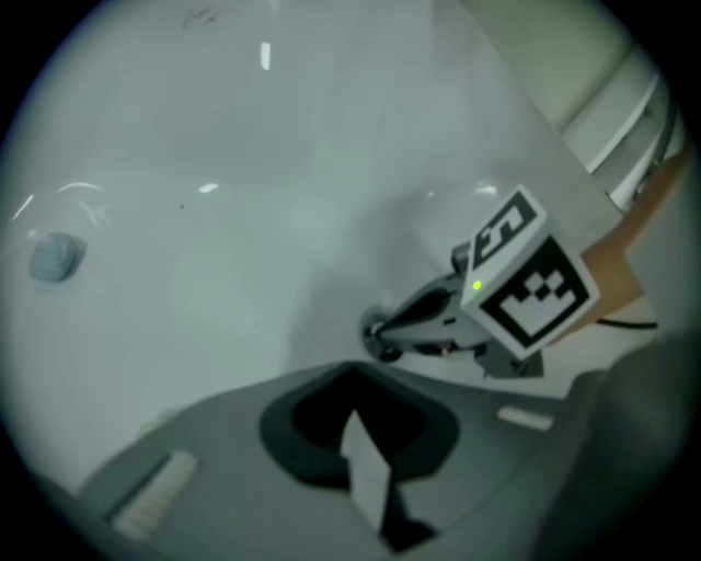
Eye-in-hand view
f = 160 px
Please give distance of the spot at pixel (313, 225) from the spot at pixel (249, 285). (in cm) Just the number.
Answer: 11.7
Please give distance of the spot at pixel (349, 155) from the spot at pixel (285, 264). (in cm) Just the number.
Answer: 17.6
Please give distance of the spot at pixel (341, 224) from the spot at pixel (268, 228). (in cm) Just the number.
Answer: 10.0
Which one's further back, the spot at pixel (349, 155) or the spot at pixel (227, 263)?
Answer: spot at pixel (349, 155)
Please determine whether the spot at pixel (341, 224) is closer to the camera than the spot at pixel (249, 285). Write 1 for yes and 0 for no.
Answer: 0
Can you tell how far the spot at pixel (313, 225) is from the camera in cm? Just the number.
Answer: 22.3
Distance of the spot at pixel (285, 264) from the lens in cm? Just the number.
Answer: 21.0
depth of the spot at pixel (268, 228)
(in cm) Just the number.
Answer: 20.3
